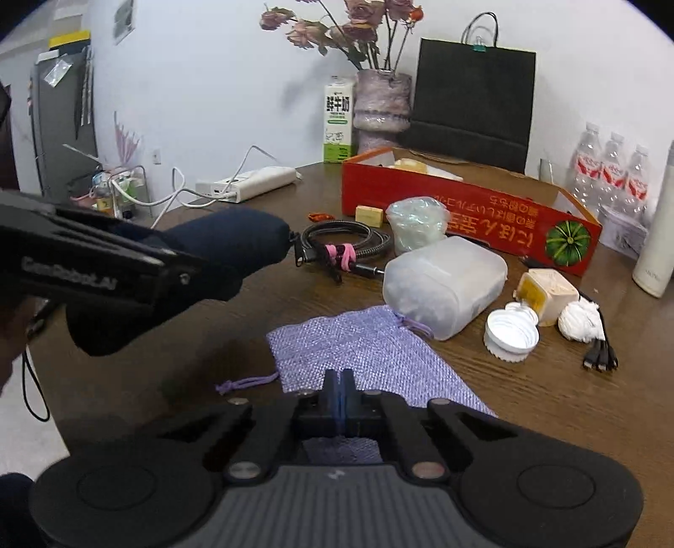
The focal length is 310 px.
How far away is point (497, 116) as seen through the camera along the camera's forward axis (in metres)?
0.461

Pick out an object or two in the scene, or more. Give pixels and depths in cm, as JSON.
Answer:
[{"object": "purple pouch", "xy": [362, 350], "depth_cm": 18.8}, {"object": "plastic box", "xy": [442, 282], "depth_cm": 19.3}]

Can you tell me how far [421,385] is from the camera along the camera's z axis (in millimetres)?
167

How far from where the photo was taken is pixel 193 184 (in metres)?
1.246

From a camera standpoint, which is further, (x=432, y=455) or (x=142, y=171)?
(x=142, y=171)

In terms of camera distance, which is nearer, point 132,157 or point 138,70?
point 138,70

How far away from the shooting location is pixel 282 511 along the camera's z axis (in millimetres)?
44

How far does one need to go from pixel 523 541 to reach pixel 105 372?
0.772ft

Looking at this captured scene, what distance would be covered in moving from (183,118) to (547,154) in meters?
1.373

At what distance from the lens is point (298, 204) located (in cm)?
43.1

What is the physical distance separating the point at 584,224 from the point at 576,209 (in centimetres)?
11.2

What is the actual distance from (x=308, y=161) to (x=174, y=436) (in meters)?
0.934

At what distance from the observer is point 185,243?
0.148 meters

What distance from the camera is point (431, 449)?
0.063 m

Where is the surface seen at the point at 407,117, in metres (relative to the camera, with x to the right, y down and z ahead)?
(0.153, -0.410, 0.591)

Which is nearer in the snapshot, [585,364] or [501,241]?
[585,364]

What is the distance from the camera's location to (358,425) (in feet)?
0.296

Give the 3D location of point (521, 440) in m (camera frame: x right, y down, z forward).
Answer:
(0.044, 0.032, 0.060)
